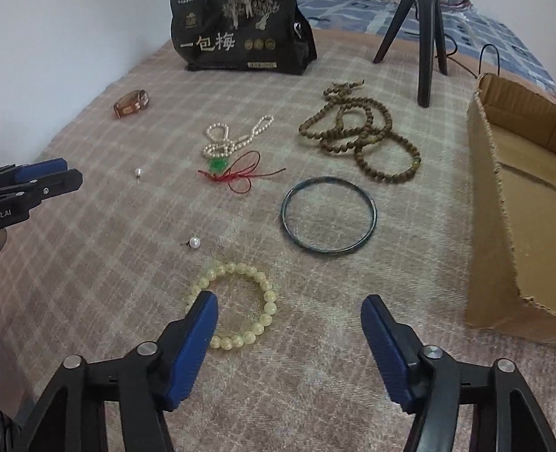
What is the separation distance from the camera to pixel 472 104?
187 mm

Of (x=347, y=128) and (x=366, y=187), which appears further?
(x=347, y=128)

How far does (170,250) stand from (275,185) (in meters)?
0.100

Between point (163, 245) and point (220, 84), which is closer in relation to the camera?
point (163, 245)

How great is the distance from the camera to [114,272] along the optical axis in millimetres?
199

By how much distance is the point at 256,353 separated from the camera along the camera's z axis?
15.1 cm

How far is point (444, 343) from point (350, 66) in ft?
1.201

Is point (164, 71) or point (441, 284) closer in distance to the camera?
point (441, 284)

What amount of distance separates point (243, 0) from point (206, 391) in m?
0.432

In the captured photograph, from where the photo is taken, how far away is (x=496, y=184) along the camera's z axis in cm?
12.0

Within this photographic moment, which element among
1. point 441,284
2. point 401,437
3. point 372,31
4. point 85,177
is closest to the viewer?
point 401,437

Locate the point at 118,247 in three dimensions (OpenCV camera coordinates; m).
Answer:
(-0.142, 0.019, 0.213)

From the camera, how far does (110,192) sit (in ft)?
0.839

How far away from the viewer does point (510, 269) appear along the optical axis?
0.299 feet

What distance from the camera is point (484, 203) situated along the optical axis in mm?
146

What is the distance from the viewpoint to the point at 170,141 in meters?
0.285

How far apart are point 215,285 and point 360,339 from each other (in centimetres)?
10.1

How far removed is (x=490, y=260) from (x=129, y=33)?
2.370 ft

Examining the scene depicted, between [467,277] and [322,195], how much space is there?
126 mm

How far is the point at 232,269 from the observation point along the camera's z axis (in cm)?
18.4

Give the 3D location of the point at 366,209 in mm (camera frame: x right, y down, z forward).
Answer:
(66, -13, 196)

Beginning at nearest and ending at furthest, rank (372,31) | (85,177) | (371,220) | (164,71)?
(371,220), (85,177), (164,71), (372,31)

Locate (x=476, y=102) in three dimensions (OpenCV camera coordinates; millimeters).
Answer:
(167, -104, 167)
